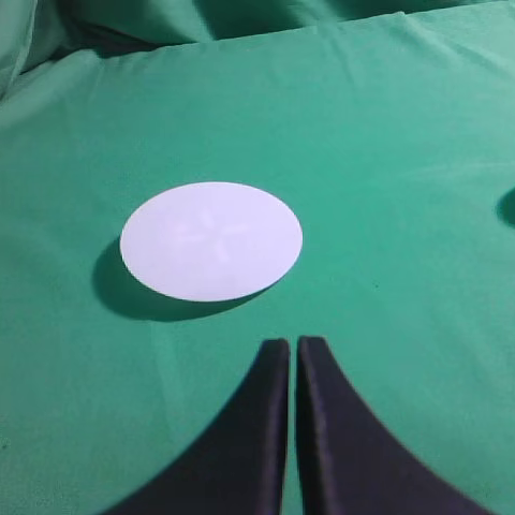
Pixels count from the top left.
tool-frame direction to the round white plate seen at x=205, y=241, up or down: Down
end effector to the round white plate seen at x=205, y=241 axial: 221 millimetres
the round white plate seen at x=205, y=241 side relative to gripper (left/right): Left
